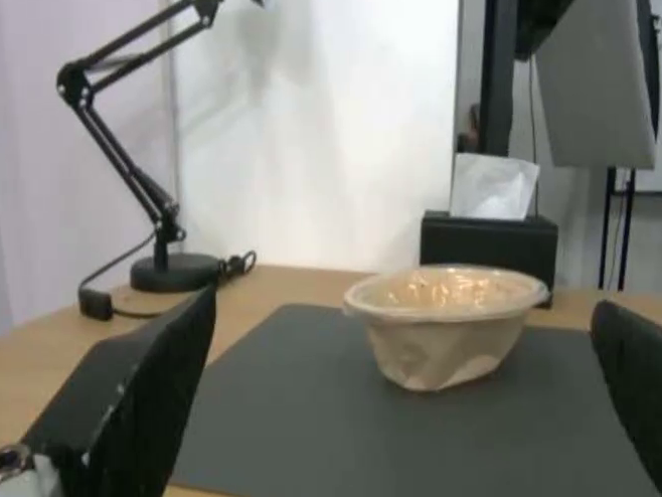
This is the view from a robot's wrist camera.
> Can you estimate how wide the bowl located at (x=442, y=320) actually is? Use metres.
0.150 m
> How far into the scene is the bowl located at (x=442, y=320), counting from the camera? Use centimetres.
40.6 cm
